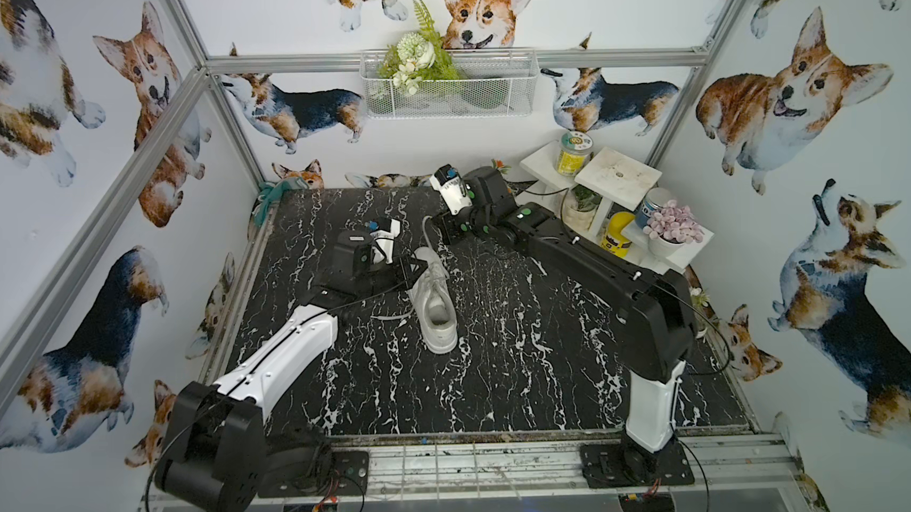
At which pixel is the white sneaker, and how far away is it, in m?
(433, 294), 0.899 m
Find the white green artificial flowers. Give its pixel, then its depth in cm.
(419, 55), 79.0 cm
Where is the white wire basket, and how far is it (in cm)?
(510, 85), 87.0 cm
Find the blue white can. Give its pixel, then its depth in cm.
(655, 199), 87.2 cm
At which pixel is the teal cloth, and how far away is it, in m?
(270, 191), 1.207 m
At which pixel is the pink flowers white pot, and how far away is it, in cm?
(674, 225), 80.4 cm
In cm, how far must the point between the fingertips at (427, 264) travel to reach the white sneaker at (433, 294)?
10.6
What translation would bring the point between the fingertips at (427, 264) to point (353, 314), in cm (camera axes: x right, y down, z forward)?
-11.3, 6.0, -18.9
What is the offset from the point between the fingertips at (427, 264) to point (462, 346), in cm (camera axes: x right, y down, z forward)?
7.8, 19.7, 9.1
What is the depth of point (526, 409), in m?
0.830
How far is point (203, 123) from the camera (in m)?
0.941
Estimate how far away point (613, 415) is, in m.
0.819
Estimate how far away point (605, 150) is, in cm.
100.6
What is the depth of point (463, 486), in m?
0.743
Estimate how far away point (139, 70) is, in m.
0.751
